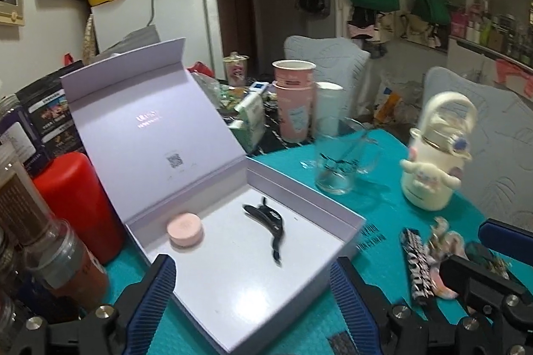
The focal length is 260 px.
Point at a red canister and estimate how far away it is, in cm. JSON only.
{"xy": [69, 186], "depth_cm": 26.6}
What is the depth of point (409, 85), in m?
1.813
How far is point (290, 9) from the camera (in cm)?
240.5
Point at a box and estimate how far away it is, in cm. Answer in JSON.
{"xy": [164, 155], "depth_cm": 37.1}
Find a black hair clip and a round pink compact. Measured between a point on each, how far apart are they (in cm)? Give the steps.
Black hair clip: pixel (262, 213), depth ≈ 37.6 cm
Round pink compact: pixel (186, 232), depth ≈ 34.9 cm
Offset in the image plane ≈ 10.8 cm
Depth offset = 37.6 - 34.9 = 2.7 cm
Total distance = √(offset in the image plane² + depth offset²) = √(10.8² + 2.7²) = 11.1 cm
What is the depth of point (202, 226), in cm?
36.8
